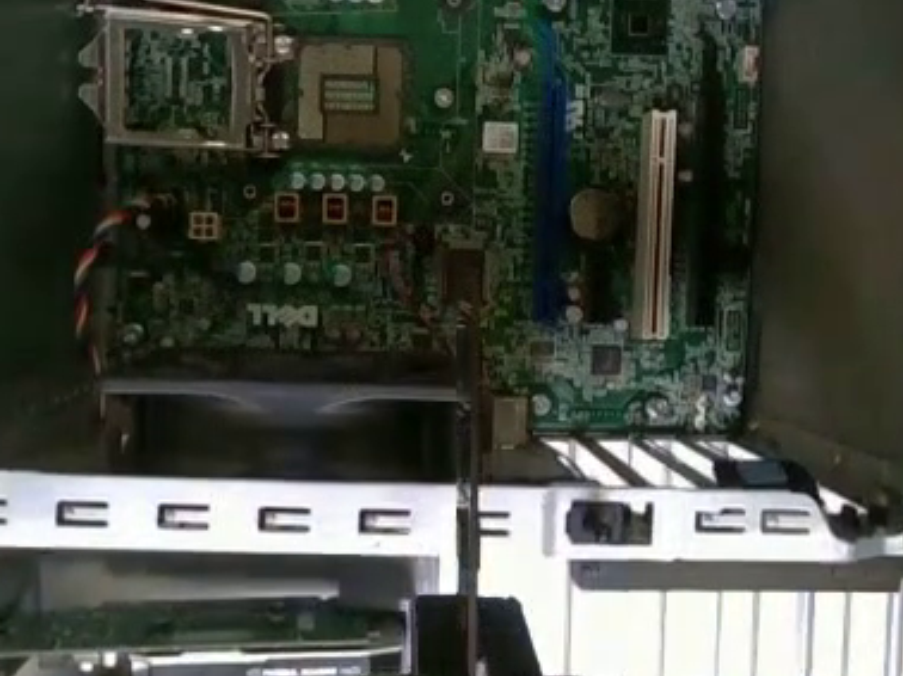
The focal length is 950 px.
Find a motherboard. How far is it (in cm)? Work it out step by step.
Location: (428, 60)
Edges: (104, 83), (755, 121)
Size in the image = √((755 - 104)² + (121 - 83)²) = 652 px
Real size ≈ 24.3 cm
Distance = focal length · real size / size in the image = 950 · 24.3 / 652 = 35.4 cm
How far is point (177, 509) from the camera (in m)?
0.206
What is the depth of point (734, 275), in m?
0.366
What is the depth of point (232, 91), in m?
0.351
